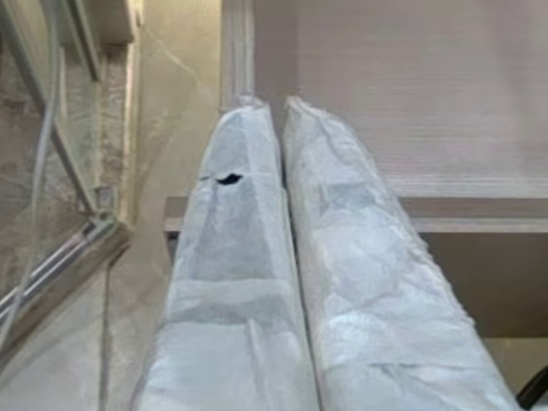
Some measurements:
- Depth-wise, the spot at pixel (44, 308) or the spot at pixel (523, 141): which comes first?
- The spot at pixel (523, 141)
- How far away from the viewer does the spot at pixel (84, 20) sit, in centimeters?
- 66.1 cm
- Nearer to camera: the spot at pixel (507, 74), or the spot at pixel (57, 398)?
- The spot at pixel (507, 74)
- Report the depth value at the spot at pixel (20, 9). Give it in centimeters.
- 42.9 cm
